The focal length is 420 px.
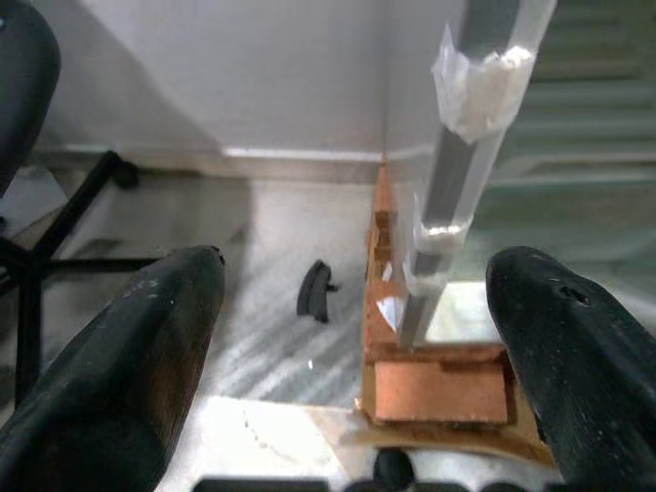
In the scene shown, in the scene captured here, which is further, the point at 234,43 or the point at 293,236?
the point at 293,236

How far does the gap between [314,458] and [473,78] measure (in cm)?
67.8

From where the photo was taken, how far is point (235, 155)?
2.898 feet

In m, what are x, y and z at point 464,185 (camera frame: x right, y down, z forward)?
(0.071, -0.033, 0.220)

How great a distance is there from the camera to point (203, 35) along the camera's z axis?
2.127 ft

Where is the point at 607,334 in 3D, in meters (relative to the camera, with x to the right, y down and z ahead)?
(0.043, 0.014, 0.065)

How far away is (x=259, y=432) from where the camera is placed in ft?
2.35

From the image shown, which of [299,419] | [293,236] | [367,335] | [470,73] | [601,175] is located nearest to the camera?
[470,73]

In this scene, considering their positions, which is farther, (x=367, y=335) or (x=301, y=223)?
(x=301, y=223)

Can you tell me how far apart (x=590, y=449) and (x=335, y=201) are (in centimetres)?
84.4

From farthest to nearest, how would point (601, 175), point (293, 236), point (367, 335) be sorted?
point (293, 236) → point (367, 335) → point (601, 175)

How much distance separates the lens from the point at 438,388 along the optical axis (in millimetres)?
651

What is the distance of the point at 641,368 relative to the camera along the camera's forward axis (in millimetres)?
59

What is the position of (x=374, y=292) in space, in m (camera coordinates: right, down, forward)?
(0.062, 0.067, 0.605)

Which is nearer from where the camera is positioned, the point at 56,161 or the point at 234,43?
the point at 234,43

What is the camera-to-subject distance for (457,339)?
51.0 centimetres

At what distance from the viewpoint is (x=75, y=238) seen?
0.90 m

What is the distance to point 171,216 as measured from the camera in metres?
0.91

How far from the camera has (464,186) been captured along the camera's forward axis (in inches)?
8.72

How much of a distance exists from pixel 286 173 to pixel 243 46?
0.30 m

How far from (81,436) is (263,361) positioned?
2.428 ft

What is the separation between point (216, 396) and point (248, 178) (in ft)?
1.53

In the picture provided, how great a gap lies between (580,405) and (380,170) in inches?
28.22
